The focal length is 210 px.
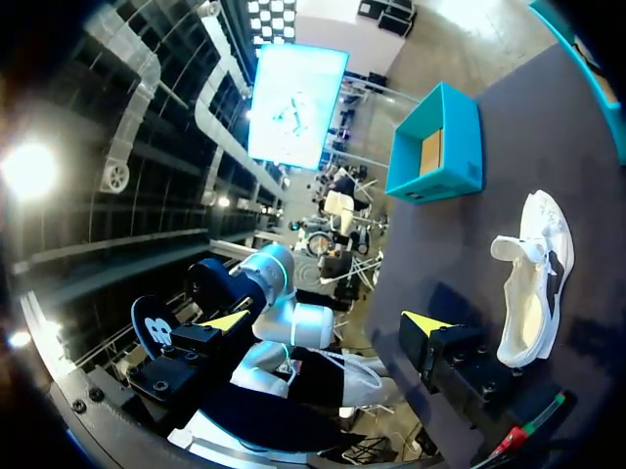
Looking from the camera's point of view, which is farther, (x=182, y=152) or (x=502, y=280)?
(x=182, y=152)

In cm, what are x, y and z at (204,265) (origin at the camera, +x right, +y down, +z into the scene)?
(-15.6, 3.2, 22.9)

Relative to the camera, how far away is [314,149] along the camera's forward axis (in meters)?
1.562

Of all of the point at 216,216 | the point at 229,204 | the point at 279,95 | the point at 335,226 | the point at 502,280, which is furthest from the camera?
the point at 229,204

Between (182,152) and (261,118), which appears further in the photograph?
(182,152)

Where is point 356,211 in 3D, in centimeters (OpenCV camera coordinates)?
(58.9, -56.8, 402.9)

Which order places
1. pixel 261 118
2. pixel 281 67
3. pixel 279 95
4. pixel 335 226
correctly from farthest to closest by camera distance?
pixel 335 226
pixel 261 118
pixel 279 95
pixel 281 67

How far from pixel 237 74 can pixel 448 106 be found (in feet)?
18.555

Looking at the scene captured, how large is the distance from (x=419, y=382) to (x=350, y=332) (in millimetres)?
3108

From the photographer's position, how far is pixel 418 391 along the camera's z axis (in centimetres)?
43.5

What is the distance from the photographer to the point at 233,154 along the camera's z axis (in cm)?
505.1

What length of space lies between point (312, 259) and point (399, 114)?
122.83 inches

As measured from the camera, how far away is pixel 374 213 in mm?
3725

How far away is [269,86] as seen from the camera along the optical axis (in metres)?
1.176

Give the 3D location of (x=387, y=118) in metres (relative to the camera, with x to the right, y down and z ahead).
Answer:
(1.297, -2.586, 3.700)

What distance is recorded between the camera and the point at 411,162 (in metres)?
0.758

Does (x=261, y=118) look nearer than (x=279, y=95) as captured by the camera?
No

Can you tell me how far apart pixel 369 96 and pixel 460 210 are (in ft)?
22.129

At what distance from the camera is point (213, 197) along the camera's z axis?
5.015 m

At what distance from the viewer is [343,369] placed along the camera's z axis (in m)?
0.928

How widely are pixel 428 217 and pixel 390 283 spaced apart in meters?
0.339

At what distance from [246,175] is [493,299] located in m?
6.927

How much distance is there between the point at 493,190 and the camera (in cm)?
36.3
